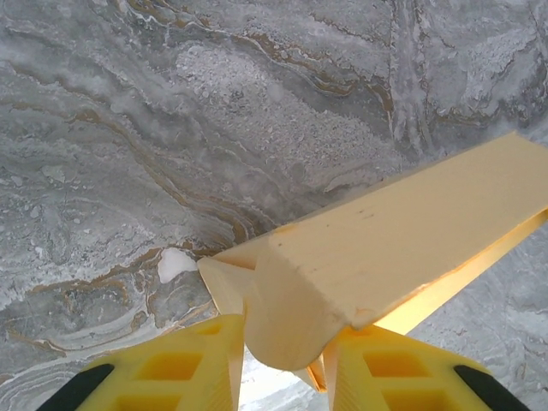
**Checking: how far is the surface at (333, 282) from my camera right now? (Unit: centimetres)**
8.3 centimetres

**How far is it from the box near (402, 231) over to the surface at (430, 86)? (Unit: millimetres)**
238 millimetres

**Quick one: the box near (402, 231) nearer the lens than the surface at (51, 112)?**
yes

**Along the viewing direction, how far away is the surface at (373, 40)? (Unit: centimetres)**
26.5 centimetres

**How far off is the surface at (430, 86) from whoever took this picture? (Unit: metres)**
0.288 metres

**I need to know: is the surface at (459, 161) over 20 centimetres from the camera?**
no

